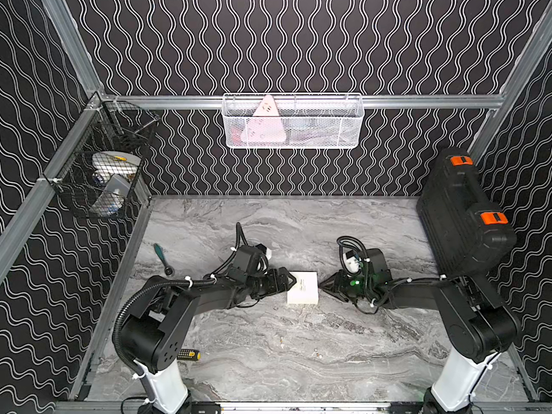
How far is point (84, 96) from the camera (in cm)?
90.4
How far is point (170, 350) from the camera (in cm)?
49.6
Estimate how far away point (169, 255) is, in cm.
106.2
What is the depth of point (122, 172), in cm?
83.3
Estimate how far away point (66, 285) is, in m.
0.81
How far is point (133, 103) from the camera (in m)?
0.94
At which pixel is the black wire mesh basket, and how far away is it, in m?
(101, 173), 0.839 m
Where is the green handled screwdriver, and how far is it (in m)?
(159, 252), 1.060 m
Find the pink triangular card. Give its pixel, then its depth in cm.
(268, 125), 87.8 cm
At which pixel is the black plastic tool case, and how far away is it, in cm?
(453, 207), 92.2 cm
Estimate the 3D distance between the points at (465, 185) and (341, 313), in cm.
51.4
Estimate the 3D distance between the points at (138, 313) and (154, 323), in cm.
3.7
